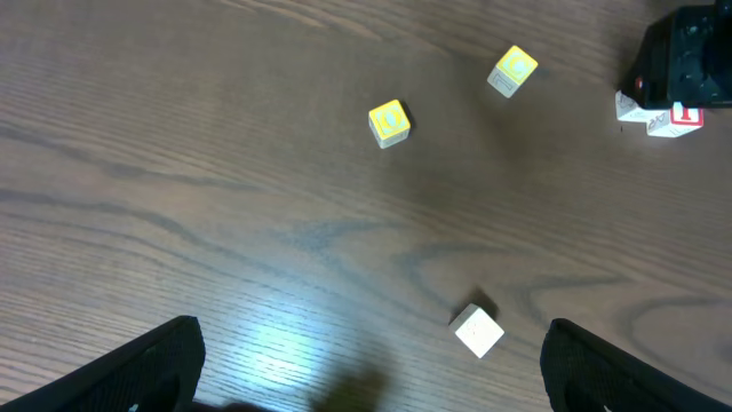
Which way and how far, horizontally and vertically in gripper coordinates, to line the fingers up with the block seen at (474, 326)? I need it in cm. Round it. right 9 cm and down 16 cm
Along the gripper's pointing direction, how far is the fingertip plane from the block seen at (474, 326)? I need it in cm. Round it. about 16 cm
